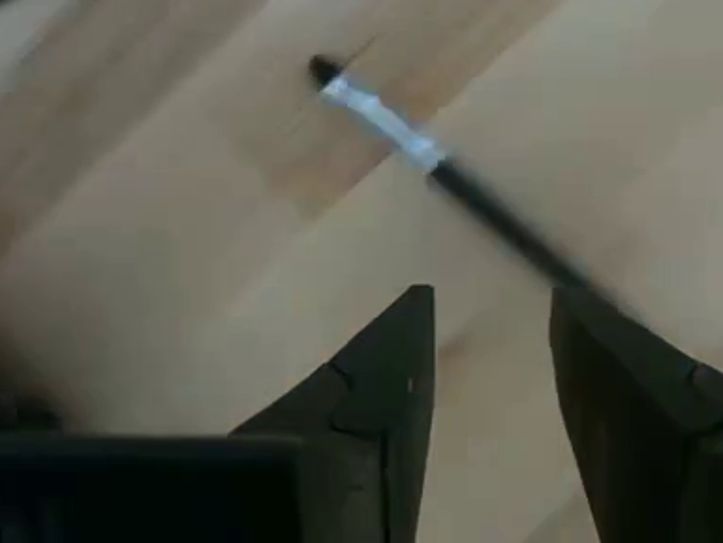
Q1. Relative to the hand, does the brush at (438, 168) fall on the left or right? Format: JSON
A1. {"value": "left"}

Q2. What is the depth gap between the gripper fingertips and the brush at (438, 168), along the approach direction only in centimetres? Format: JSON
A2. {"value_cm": 4.2}

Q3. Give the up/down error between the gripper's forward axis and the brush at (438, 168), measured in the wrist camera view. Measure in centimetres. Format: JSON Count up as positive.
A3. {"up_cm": 1.6}

